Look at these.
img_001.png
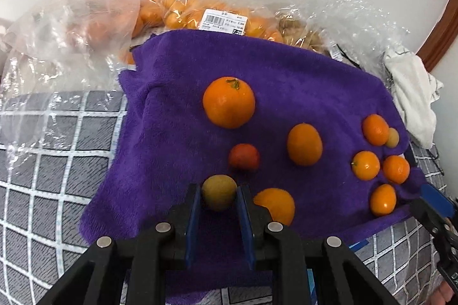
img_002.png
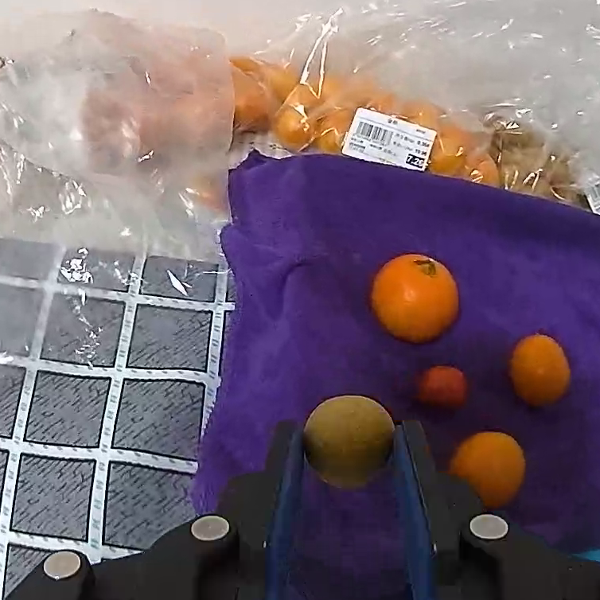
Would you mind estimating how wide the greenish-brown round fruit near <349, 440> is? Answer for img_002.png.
0.9 in.
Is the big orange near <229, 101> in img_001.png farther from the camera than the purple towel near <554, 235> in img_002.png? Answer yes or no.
No.
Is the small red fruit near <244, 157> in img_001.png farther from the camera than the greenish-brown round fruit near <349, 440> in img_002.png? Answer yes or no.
Yes.
